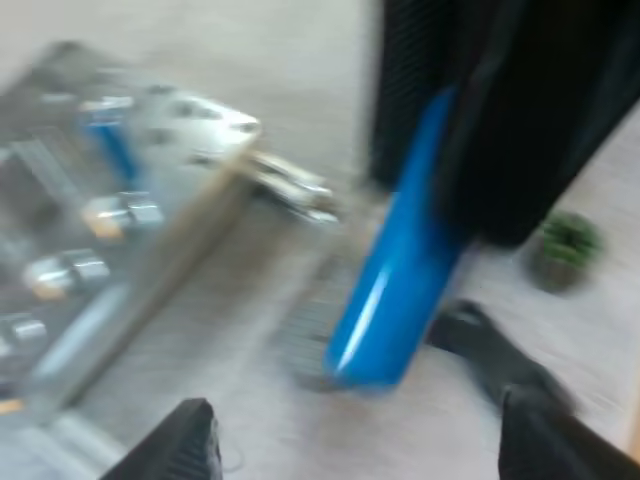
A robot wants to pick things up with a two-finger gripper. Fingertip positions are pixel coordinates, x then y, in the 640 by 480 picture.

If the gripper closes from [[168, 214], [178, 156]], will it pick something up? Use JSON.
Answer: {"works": false, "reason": "misses"}

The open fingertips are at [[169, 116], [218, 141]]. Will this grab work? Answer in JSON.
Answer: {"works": false, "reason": "misses"}

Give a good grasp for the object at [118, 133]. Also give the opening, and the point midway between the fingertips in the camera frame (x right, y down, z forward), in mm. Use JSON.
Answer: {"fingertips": [[91, 178], [147, 130]], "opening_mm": 48, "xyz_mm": [-134, -62, 387]}

